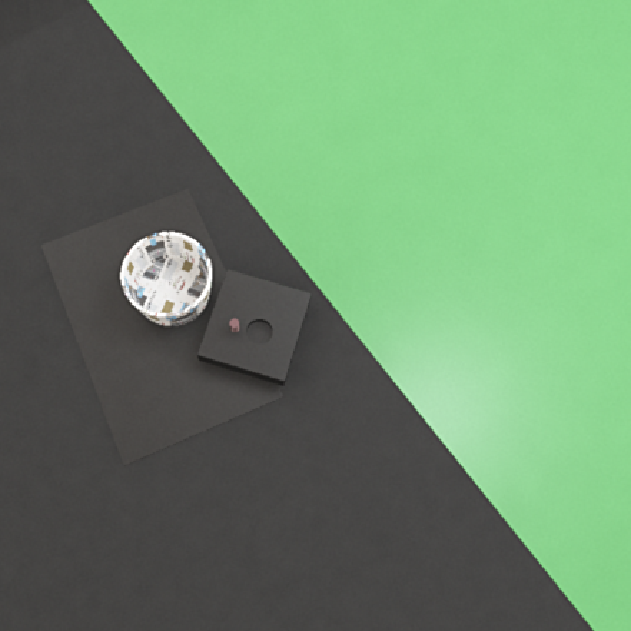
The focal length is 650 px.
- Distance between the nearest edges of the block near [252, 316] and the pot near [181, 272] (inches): 0.5
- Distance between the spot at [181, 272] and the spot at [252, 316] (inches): 5.3
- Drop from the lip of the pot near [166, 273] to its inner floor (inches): 2.4
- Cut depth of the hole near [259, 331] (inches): 0.4
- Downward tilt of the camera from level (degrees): 70
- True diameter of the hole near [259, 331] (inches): 1.5
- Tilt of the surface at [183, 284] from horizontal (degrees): 0
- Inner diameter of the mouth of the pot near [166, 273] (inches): 4.6
